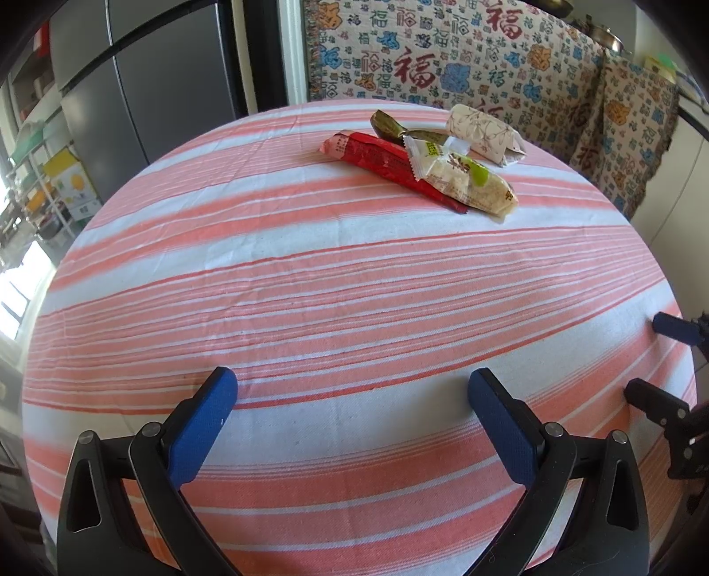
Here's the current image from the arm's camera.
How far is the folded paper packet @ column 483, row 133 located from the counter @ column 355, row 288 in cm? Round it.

Roughly 23cm.

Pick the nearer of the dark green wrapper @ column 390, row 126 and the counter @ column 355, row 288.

The counter.

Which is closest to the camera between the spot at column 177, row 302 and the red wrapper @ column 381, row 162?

The spot at column 177, row 302.

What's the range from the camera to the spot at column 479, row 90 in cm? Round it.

Roughly 60cm.

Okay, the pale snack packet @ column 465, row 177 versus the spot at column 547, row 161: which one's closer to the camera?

The pale snack packet @ column 465, row 177.

